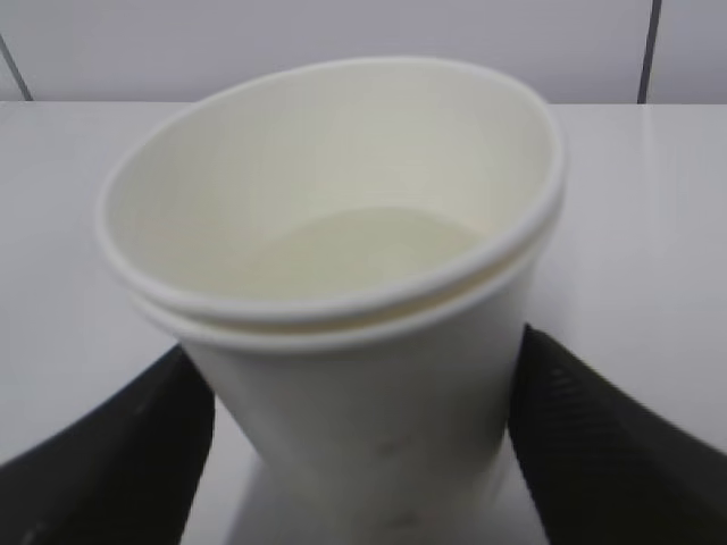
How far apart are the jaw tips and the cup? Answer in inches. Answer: 1.9 in.
